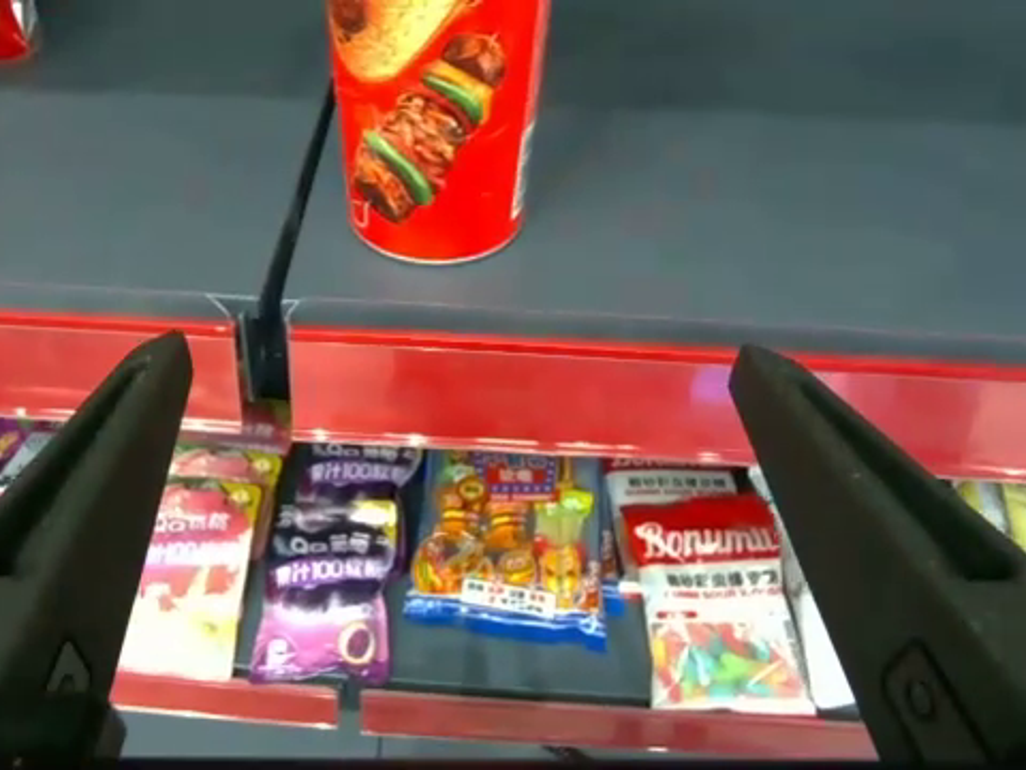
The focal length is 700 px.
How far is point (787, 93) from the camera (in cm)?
31.9
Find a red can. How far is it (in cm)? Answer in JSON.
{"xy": [437, 56], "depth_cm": 18.7}
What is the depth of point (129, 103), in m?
0.316
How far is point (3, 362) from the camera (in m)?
0.240
